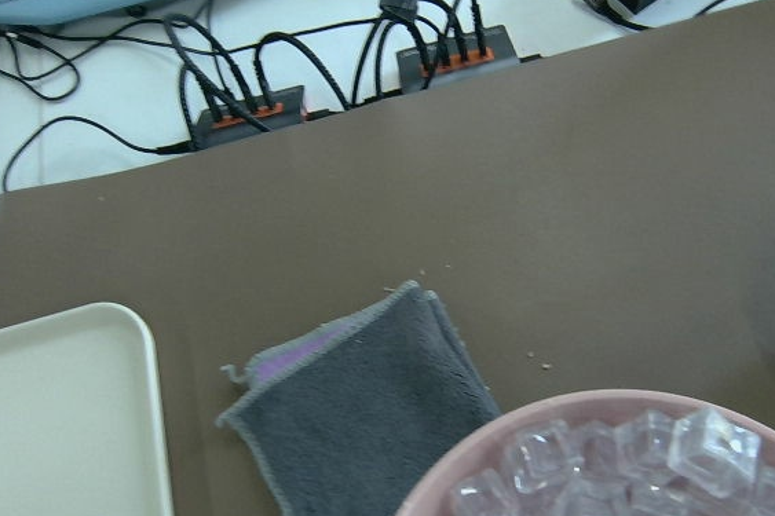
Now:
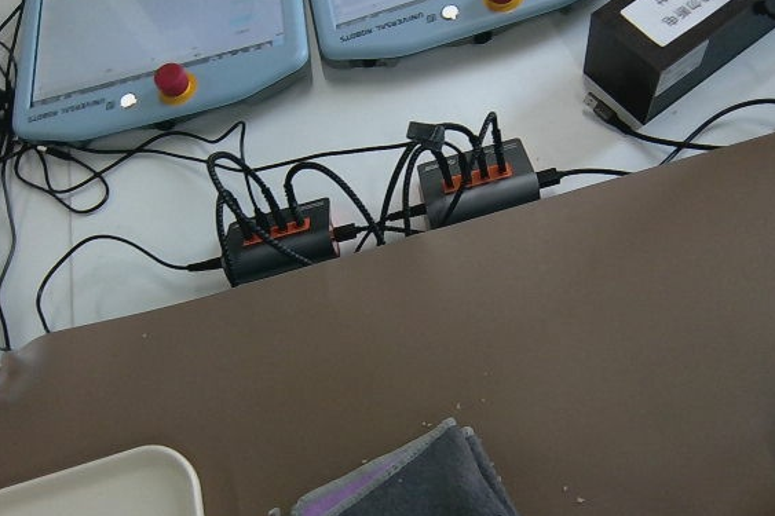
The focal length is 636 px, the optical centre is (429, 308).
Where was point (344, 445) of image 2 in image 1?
[304, 309]
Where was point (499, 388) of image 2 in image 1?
[465, 254]
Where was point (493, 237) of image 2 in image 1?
[467, 104]
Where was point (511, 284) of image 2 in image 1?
[483, 150]
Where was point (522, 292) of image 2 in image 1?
[494, 159]
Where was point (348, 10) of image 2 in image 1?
out of view
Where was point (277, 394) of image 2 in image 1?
[237, 259]
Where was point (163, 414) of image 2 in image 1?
[119, 278]
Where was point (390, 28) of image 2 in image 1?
out of view
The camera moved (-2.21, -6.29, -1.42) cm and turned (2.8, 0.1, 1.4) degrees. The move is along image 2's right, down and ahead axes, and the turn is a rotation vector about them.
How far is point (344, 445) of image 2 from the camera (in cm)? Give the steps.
Same point in image 1: (304, 309)
Lens distortion: small
Corrected for the turn = (304, 309) rotated by (-2.8, -0.1, -1.4) degrees = (303, 343)
Shift in y = 343 - 445 = -102 px
Pixels from centre = 343 - 308 = 35 px
Depth = (focal length * move down - pixels from centre * move ahead) / shift = (636 * (-6.29) - 35 * (-1.42)) / (-102) = (-4000.44 - (-49.7)) / (-102) = -3950.74 / (-102) = 38.7 cm
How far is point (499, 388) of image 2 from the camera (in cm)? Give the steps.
Same point in image 1: (465, 254)
Lens distortion: small
Corrected for the turn = (465, 254) rotated by (-2.8, -0.1, -1.4) degrees = (463, 284)
Shift in y = 284 - 388 = -104 px
Pixels from centre = 284 - 308 = -24 px
Depth = (focal length * move down - pixels from centre * move ahead) / shift = (636 * (-6.29) - (-24) * (-1.42)) / (-104) = (-4000.44 - 34.08) / (-104) = -4034.52 / (-104) = 38.8 cm
